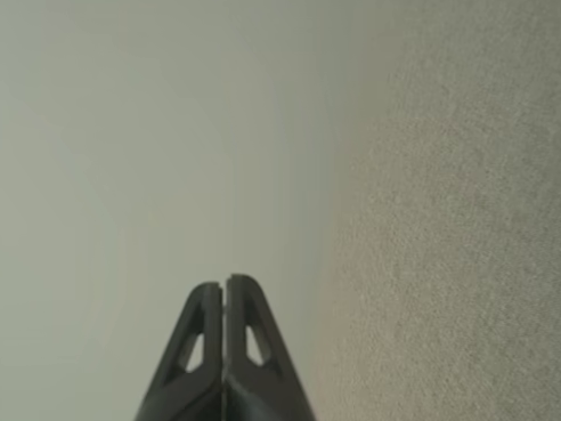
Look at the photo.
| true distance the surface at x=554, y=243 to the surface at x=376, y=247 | 16 cm. |
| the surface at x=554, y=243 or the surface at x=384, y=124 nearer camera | The surface at x=554, y=243. |
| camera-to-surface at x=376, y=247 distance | 34 cm. |
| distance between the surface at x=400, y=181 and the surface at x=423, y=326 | 8 cm. |
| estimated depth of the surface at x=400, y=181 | 31 cm. |
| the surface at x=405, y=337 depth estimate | 30 cm. |
